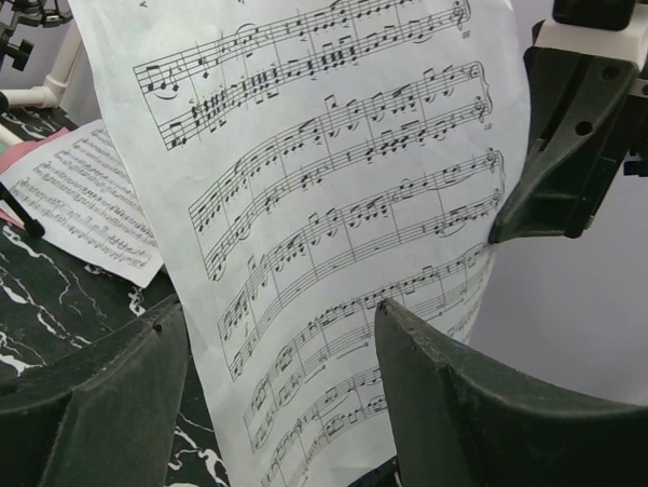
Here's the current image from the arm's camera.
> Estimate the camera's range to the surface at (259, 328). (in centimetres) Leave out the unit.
18.3
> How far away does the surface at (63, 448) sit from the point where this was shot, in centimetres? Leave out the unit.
6.2
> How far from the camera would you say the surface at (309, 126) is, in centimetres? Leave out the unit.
18.9
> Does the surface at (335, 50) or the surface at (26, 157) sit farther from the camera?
surface at (26, 157)
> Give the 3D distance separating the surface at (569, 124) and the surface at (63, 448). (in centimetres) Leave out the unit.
27.9
